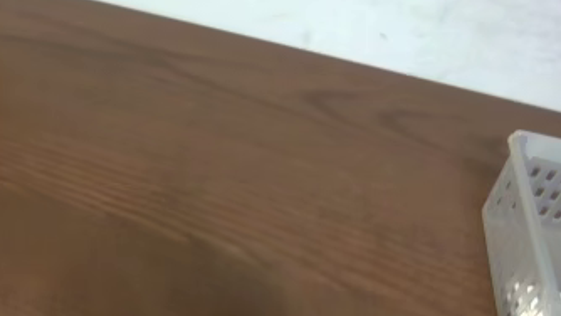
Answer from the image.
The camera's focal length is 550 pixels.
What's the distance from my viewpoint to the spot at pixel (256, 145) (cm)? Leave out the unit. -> 57
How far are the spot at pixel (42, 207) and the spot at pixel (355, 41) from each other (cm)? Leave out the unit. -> 43
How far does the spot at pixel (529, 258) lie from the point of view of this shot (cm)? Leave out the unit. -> 44
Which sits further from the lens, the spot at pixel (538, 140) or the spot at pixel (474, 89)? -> spot at pixel (474, 89)
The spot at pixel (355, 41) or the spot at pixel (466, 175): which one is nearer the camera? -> spot at pixel (466, 175)
